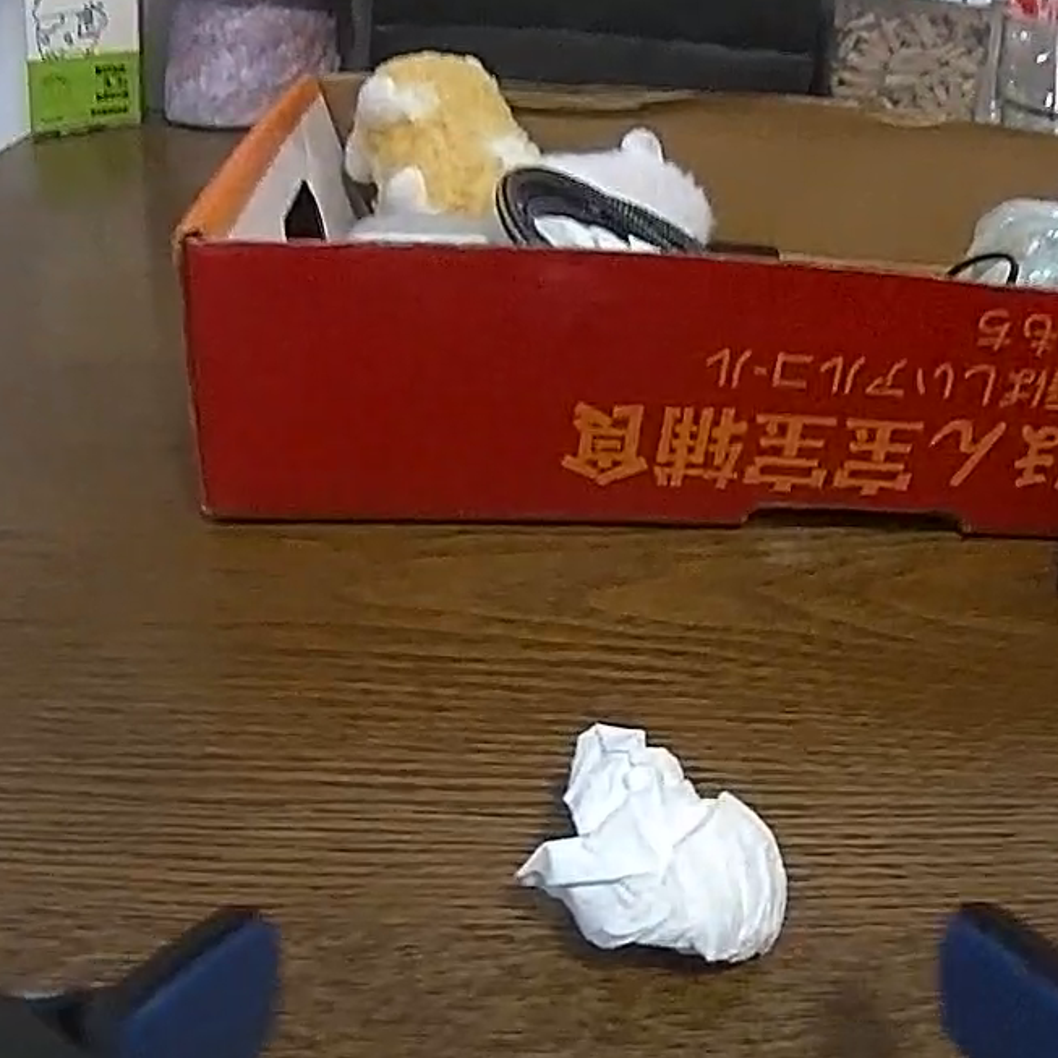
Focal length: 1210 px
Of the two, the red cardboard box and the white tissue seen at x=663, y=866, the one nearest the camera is the white tissue.
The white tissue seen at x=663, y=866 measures 0.040 m across.
